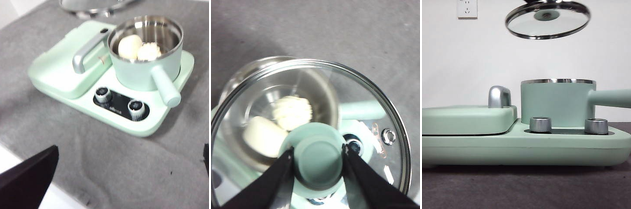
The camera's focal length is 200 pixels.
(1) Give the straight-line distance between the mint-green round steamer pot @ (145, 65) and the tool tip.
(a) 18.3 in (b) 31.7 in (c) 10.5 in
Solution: c
